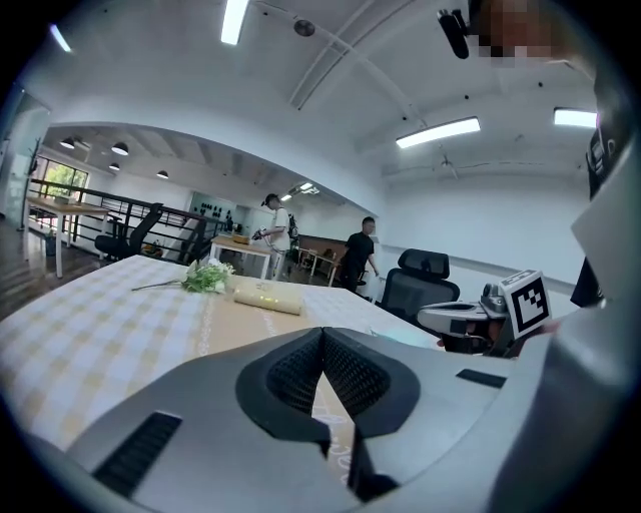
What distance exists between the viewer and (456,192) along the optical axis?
2361mm

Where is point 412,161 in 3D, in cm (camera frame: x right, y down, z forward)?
(213.9, -215.7, 286.9)

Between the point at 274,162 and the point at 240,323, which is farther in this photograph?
the point at 274,162

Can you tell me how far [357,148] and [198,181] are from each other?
15.982ft

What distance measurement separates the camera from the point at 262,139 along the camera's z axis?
2195mm

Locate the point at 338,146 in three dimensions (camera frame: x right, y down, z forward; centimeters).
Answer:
(40.2, -240.5, 294.2)

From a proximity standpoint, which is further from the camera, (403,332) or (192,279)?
(403,332)

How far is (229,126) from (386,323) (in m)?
3.30

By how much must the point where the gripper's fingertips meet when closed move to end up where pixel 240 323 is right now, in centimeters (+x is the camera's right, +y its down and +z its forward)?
(-21.0, 12.3, 23.3)

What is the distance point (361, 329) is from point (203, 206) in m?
5.63

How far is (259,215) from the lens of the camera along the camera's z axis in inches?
197.36

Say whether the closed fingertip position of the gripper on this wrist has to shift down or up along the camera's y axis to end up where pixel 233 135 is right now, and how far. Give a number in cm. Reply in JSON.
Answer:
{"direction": "up", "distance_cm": 204.7}

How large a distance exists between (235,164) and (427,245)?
6.05 metres

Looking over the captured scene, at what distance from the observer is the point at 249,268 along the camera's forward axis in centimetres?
336.3

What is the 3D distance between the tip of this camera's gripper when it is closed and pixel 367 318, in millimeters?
567

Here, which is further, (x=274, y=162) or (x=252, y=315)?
(x=274, y=162)

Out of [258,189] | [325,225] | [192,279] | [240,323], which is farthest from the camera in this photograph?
[325,225]

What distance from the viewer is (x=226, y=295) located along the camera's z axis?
0.46 metres

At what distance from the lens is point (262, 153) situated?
88.67 inches

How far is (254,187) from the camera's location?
15.692 ft

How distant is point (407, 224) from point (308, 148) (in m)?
2.74

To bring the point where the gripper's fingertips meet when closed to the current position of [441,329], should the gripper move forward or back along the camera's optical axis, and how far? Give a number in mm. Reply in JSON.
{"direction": "forward", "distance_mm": 54}

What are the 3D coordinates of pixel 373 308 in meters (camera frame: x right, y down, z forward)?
(0.284, 0.287, 0.759)

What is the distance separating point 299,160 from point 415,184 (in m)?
2.81

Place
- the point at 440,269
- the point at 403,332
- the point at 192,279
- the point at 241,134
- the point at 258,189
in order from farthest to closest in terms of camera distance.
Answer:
the point at 258,189 > the point at 241,134 > the point at 440,269 > the point at 403,332 > the point at 192,279

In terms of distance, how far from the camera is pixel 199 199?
3986mm

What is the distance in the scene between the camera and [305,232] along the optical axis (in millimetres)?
6332
